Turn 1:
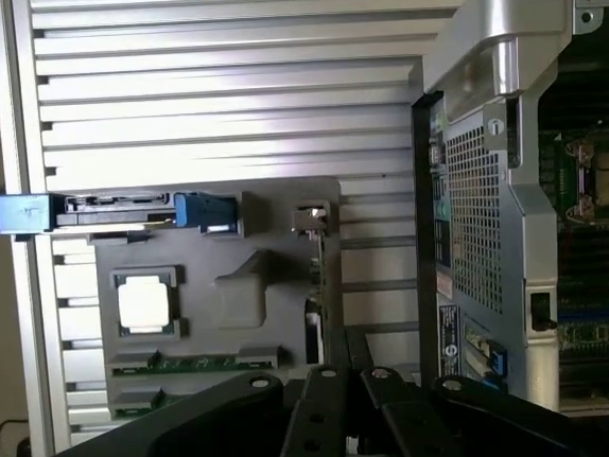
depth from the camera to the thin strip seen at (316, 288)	29.9 centimeters
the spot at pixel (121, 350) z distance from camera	37.5 centimeters
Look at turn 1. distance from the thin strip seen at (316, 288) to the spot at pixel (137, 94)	24.1 centimeters
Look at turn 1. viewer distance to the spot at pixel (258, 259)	31.6 centimeters
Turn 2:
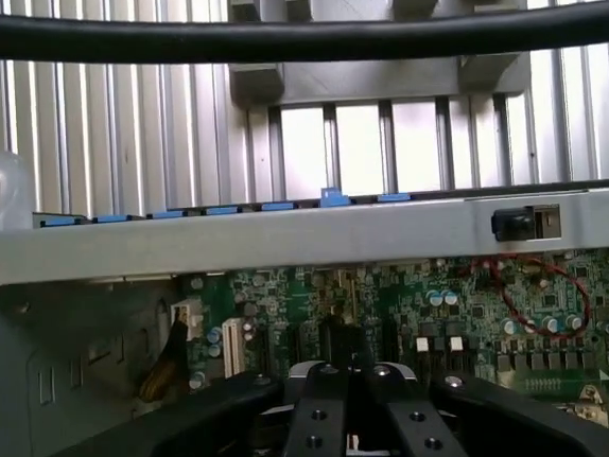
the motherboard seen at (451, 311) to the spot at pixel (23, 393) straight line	22.7 centimeters
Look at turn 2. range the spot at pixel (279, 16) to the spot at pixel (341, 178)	12.2 centimeters
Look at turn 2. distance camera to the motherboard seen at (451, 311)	26.6 centimeters
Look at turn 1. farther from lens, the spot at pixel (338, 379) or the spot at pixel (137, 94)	the spot at pixel (137, 94)
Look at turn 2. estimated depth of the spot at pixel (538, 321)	26.1 centimeters
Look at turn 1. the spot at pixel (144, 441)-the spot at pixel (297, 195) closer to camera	the spot at pixel (144, 441)
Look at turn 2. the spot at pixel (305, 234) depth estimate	12.3 centimeters
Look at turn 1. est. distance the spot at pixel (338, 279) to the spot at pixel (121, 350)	20.5 centimeters
